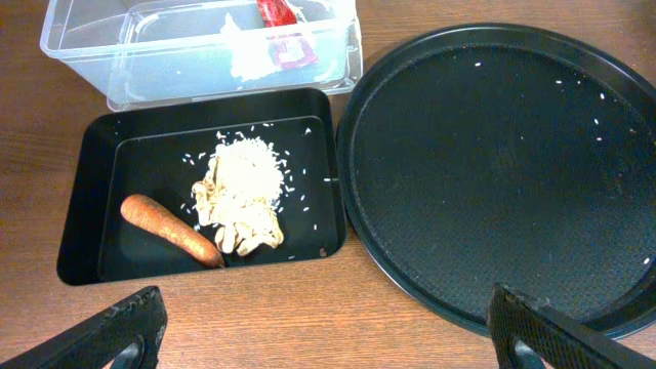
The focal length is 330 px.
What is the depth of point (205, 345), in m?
0.31
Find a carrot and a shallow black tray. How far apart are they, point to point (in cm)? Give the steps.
Carrot: pixel (145, 213), depth ~ 32.7 cm
Shallow black tray: pixel (137, 142), depth ~ 39.2 cm
Offset across the image ~ 9.0 cm
Depth offset = 39.2 - 32.7 = 6.5 cm
Total distance = sqrt(offset across the image**2 + depth offset**2) = sqrt(9.0**2 + 6.5**2) = 11.1 cm
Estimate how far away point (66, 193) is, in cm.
37.4
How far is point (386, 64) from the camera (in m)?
0.40
